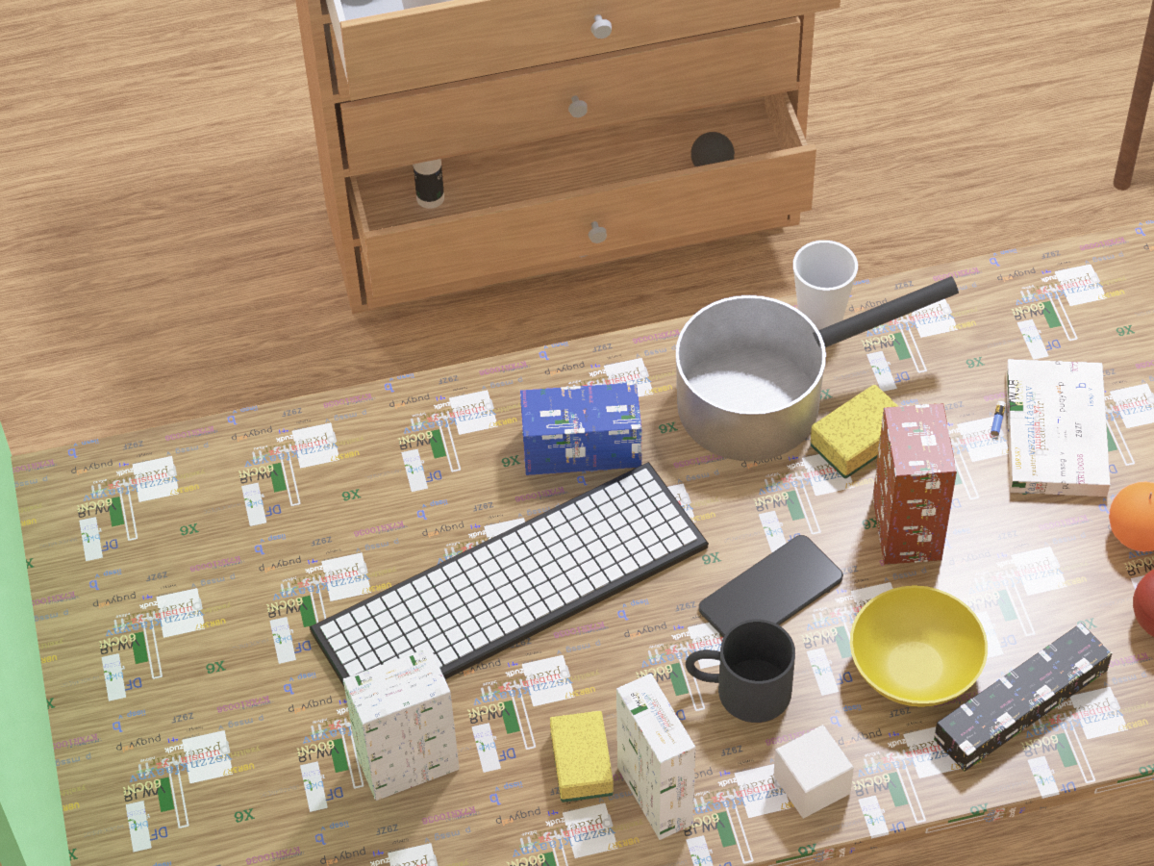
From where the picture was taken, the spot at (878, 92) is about 4.36 m away.
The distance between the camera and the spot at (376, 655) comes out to 2.86 m.
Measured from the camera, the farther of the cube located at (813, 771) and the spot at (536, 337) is the spot at (536, 337).
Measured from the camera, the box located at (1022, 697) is 2.78 m away.
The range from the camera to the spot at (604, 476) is 3.01 m.
